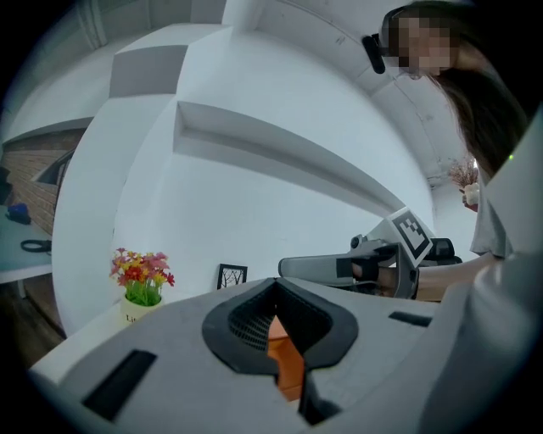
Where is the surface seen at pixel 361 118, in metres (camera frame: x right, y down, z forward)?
(0.749, -0.823, 0.792)

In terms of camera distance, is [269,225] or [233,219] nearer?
[233,219]

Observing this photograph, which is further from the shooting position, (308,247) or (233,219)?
(308,247)

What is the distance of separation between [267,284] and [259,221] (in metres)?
0.47

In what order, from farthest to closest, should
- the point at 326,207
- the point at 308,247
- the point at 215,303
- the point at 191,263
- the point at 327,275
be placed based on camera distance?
the point at 326,207 → the point at 308,247 → the point at 191,263 → the point at 327,275 → the point at 215,303

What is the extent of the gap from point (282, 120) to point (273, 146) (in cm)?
13.8

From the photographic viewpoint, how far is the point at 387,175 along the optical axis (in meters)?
0.78

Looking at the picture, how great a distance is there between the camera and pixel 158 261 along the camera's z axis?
0.24 meters

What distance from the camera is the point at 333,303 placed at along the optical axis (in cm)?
6.3

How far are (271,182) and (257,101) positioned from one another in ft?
1.25

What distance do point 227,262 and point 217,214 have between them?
0.20 meters

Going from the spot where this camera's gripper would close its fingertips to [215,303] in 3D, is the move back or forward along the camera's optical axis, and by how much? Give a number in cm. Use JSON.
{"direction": "back", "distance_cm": 4.5}

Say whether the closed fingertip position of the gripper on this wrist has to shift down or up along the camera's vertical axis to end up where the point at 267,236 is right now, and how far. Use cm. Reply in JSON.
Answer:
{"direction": "down", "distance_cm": 3.8}

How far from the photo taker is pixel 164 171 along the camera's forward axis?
435 mm

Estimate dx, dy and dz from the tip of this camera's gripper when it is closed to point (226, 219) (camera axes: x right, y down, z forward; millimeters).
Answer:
(-199, -36, 405)

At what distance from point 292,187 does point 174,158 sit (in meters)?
0.58

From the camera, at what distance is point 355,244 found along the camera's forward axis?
16.8 centimetres

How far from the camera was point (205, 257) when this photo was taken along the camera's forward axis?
1.529 ft

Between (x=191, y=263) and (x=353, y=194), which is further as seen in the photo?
(x=353, y=194)

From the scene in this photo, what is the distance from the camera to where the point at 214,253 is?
48.1cm

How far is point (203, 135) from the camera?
1.683ft

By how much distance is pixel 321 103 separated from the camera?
2.005 ft

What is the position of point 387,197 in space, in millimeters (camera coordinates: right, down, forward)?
(981, -152, 869)

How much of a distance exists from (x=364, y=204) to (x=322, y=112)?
0.71m

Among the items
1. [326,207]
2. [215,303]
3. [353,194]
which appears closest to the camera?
[215,303]

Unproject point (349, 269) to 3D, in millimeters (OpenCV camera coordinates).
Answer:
(79, 56, 114)

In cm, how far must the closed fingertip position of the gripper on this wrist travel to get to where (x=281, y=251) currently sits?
48.6
